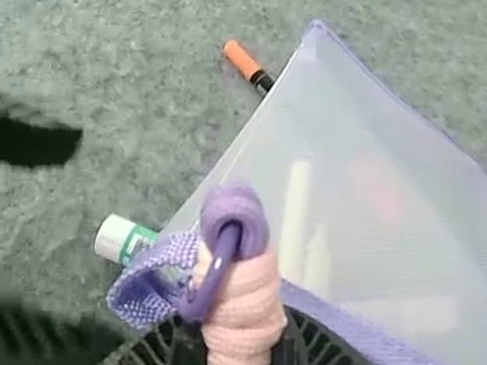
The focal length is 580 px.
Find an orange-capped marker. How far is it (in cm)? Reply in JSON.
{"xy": [238, 55], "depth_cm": 33.8}
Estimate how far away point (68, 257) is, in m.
0.276
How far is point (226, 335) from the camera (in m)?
0.119
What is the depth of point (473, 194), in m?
0.316
